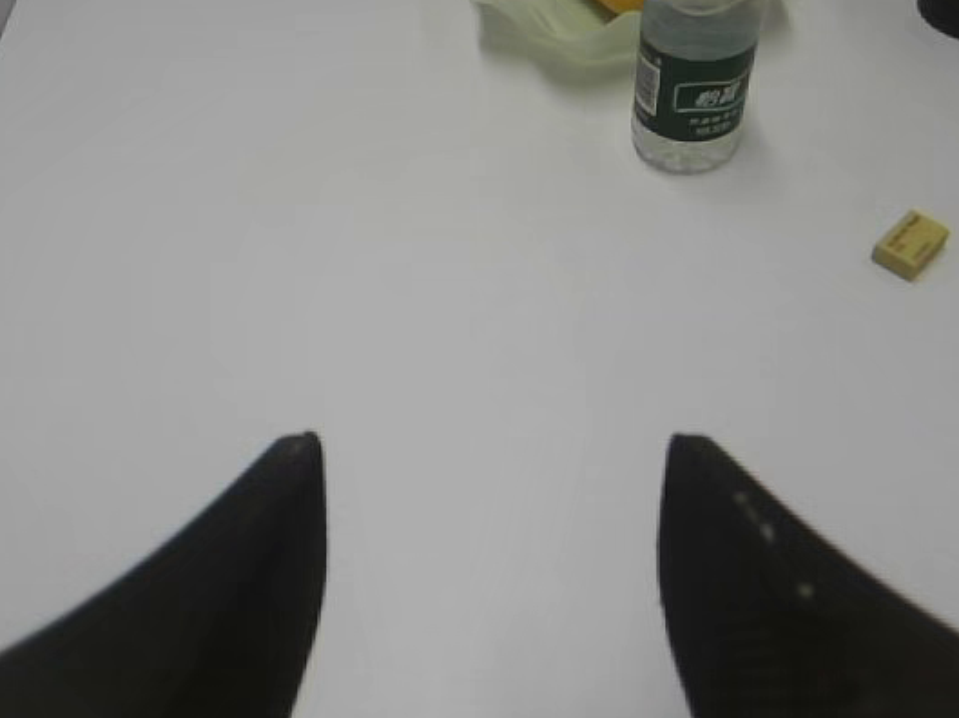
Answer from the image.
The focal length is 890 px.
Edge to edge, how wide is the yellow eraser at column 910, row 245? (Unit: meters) Around 0.022m.
